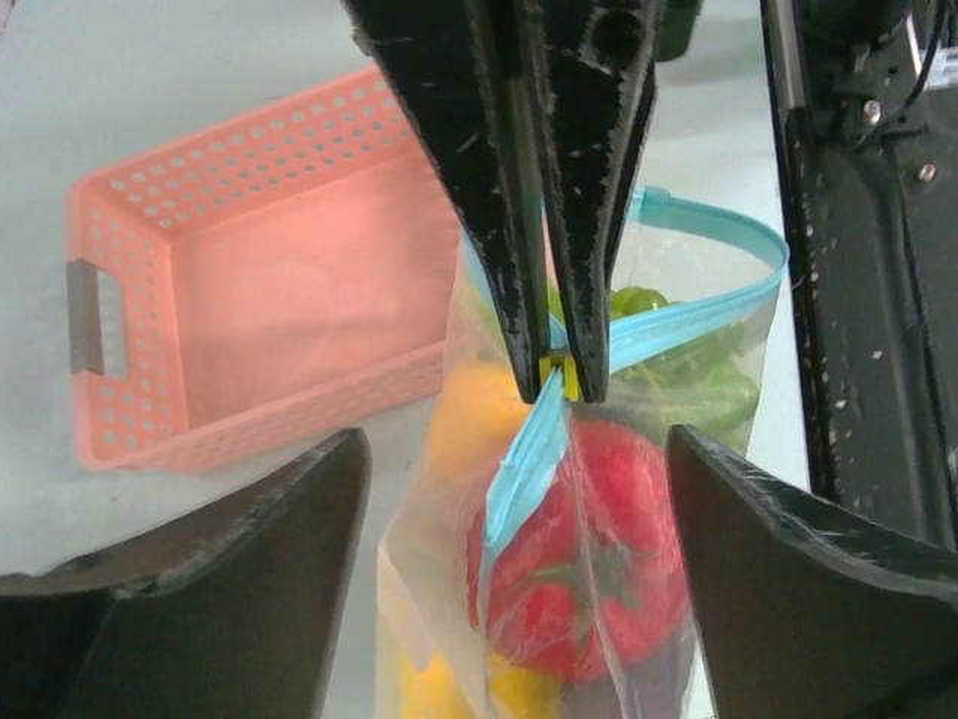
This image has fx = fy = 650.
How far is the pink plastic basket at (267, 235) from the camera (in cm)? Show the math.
Physical size ≈ 22.3 cm
Edges: (193, 136), (303, 436)
Size in pixels = √((303 - 193)² + (436 - 136)²) = 320 px
Distance from the camera = focal length · physical size / size in pixels = 650 · 22.3 / 320 = 45.3 cm
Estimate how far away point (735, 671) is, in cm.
10.2
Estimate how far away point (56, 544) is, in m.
0.439
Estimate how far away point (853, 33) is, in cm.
43.5
